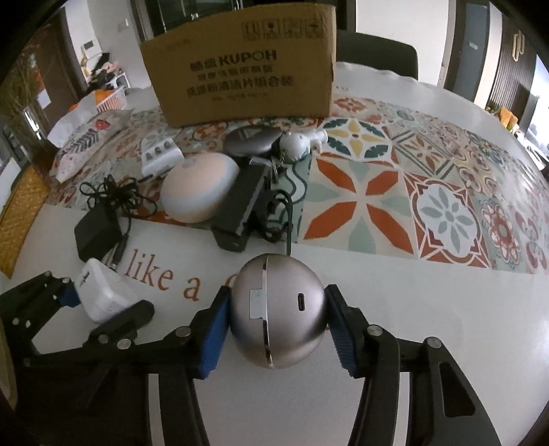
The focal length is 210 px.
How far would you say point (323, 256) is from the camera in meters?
0.139

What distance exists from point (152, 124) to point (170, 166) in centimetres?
21.0

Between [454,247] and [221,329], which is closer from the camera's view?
[221,329]

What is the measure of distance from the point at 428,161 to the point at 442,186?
0.134 ft

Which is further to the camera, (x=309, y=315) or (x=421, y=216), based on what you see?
(x=421, y=216)

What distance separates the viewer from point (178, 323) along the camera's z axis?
4.82 inches

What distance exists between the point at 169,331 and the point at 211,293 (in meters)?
0.042

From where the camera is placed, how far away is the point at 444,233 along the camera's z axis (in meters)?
0.138

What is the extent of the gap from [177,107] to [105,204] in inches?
5.90

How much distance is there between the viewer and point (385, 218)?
0.495 feet

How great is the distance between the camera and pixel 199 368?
6.1cm

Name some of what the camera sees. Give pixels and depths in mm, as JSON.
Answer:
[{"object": "table", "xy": [412, 309], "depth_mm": 113}, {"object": "silver ball", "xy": [277, 312], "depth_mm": 93}]

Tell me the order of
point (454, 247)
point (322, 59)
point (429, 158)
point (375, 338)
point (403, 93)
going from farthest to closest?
point (403, 93)
point (429, 158)
point (322, 59)
point (454, 247)
point (375, 338)

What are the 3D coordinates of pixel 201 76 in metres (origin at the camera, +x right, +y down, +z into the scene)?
(-0.087, -0.182, 0.179)

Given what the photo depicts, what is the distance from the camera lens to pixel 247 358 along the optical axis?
9.4cm

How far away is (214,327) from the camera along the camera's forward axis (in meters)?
0.083

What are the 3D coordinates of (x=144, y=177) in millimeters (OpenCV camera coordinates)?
(-133, -59, 176)

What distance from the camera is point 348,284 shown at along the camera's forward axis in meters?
0.128
